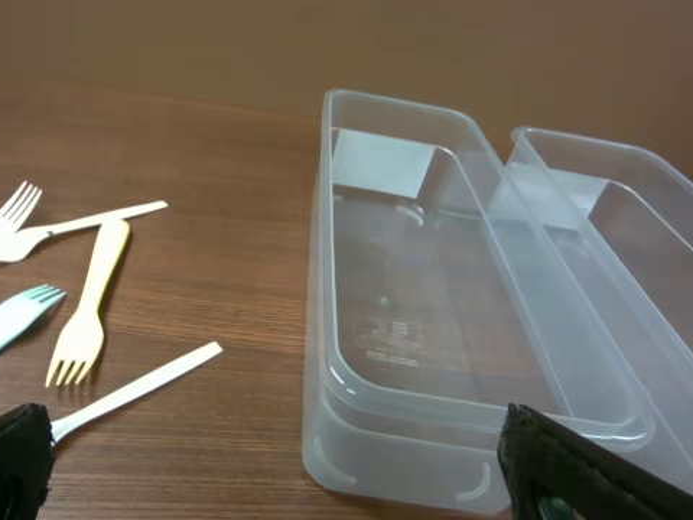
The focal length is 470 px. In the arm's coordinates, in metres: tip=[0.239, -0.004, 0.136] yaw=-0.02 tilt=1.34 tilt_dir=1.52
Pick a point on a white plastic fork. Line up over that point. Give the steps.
White plastic fork: pixel (9, 217)
Spot straight below the gripper: below the picture
Gap right in the picture ~ -0.187 m
Gap up in the picture ~ 0.242 m
Picture right, in the arm's axes = (cos(yaw), sin(yaw)) = (cos(-0.02), sin(-0.02)) = (1.000, -0.020)
Picture up, in the arm's axes = (-sin(yaw), cos(yaw)) = (0.020, 1.000)
Move = gap right * picture right + gap up * picture up = -0.187 * (1.000, -0.020) + 0.242 * (0.020, 1.000) = (-0.182, 0.246) m
Target = tip + move = (0.239, -0.004) + (-0.182, 0.246) = (0.057, 0.242) m
Length of the move = sqrt((-0.182)**2 + 0.246**2) = 0.306 m
Lined up to begin with (within 0.02 m)? 0.306 >= 0.02, so no
